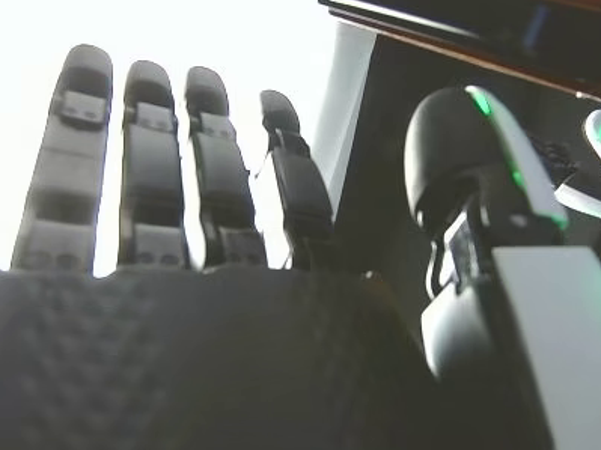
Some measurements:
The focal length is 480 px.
**How far does the spot at pixel (x=436, y=20) lie from the point of view of this shot in mm? Reply in plain English.**
It's roughly 171 millimetres from the lens.

**In this picture, how far from the camera is the spot at pixel (x=21, y=85) in mm? Reply in plain English.**
445 millimetres.

**What's the depth to the spot at pixel (x=44, y=56) in mm? Reply in plain English.**
443 millimetres from the camera.

**What's the 3D distance the spot at pixel (x=21, y=85) to the spot at pixel (x=436, y=20) in mm? Reply in plain English.**
I'd say 419 millimetres.

